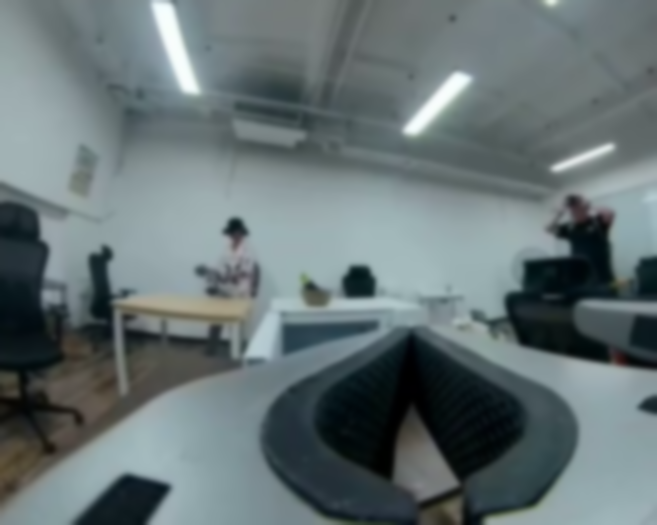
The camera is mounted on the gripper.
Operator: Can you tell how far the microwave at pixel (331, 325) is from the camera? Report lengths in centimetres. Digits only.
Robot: 77
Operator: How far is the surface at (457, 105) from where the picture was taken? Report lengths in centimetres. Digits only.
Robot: 314
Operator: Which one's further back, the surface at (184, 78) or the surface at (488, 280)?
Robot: surface at (488, 280)
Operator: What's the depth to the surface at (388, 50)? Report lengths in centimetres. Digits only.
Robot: 233
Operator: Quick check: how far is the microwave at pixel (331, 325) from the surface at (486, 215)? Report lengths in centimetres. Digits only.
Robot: 471
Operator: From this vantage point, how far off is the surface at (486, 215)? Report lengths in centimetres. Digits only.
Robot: 428
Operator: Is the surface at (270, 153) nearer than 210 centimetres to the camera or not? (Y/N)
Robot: N
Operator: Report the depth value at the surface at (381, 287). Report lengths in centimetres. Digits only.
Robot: 398
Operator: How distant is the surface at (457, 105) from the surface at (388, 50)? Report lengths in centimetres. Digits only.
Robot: 156
